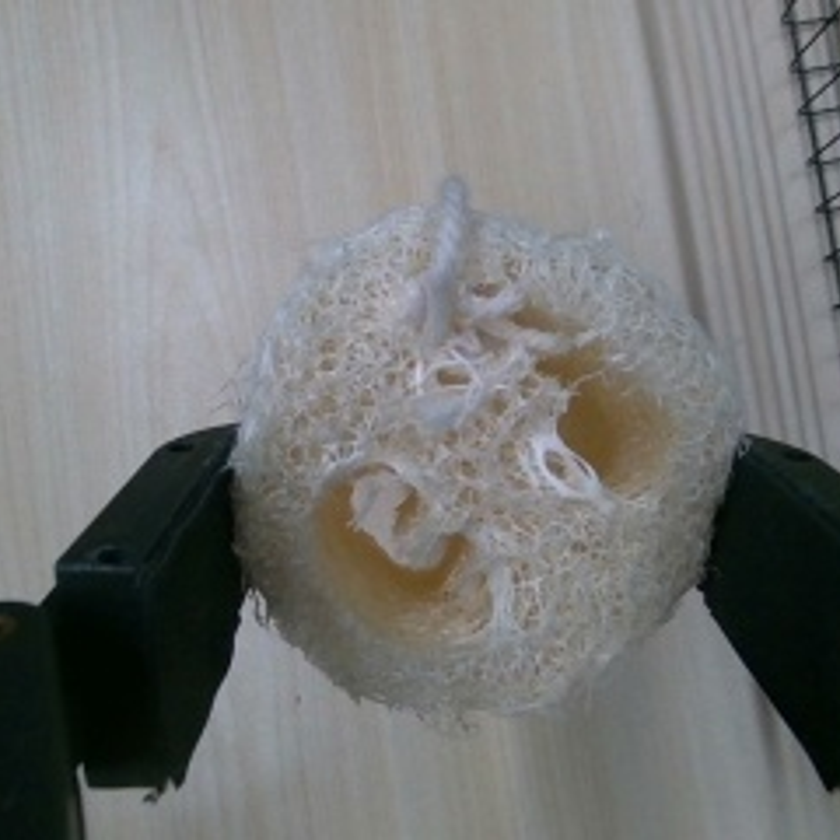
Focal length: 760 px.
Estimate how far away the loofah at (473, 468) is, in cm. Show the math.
Actual span ≈ 5.2 cm
Opposite edges: (385, 702), (560, 241)
Span in pixels = √((560 - 385)² + (702 - 241)²) = 493 px
Depth = focal length · actual span / span in pixels = 760 · 5.2 / 493 = 8.0 cm
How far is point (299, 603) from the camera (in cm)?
8.3
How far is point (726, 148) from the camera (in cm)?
20.6
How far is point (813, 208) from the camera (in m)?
0.204
